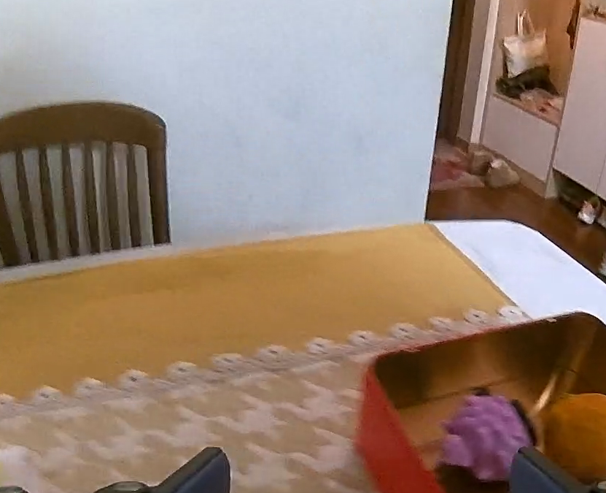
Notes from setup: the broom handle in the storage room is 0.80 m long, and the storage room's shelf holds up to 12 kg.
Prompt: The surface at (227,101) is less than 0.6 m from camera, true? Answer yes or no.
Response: no

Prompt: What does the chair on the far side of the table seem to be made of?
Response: The chair seems to be made of wood.

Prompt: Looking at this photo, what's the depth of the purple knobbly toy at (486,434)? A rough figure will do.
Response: The depth is 0.3 m.

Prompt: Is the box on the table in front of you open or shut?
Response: It's open.

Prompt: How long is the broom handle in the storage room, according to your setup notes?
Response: 0.80 m

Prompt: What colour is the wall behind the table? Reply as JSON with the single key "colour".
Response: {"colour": "white"}

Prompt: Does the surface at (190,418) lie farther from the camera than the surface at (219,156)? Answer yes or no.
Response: no

